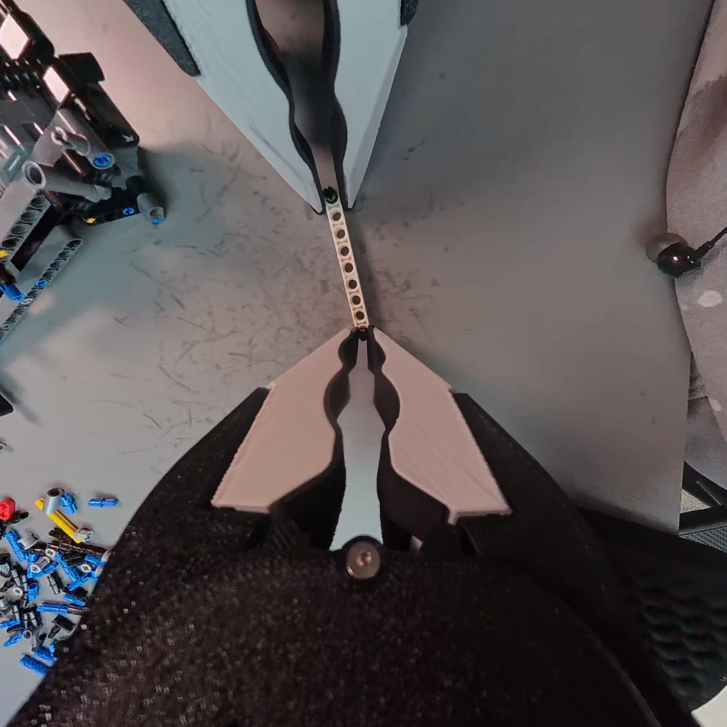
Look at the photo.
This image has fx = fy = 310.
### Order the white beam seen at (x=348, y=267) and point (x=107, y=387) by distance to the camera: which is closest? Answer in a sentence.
From the camera's viewpoint, the closer of the white beam seen at (x=348, y=267) and point (x=107, y=387) is the white beam seen at (x=348, y=267).

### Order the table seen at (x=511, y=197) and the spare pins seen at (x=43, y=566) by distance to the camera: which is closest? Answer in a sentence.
From the camera's viewpoint, the closer of the table seen at (x=511, y=197) and the spare pins seen at (x=43, y=566) is the table.

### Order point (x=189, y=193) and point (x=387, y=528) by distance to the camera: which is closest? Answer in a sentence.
From the camera's viewpoint, the closer of point (x=189, y=193) and point (x=387, y=528) is point (x=189, y=193).

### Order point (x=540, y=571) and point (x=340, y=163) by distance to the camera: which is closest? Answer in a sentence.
From the camera's viewpoint, the closer of point (x=540, y=571) and point (x=340, y=163) is point (x=540, y=571).

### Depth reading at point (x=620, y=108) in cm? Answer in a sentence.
The distance between the camera and point (x=620, y=108) comes out to 13.2 cm.

